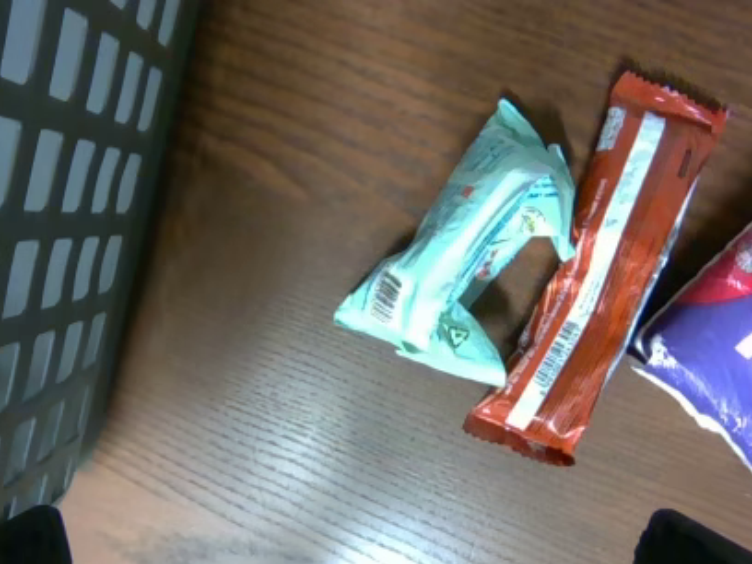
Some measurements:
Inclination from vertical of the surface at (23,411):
7°
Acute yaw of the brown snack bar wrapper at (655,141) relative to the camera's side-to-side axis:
68°
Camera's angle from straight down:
7°
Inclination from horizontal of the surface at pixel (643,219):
11°
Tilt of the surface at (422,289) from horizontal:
24°
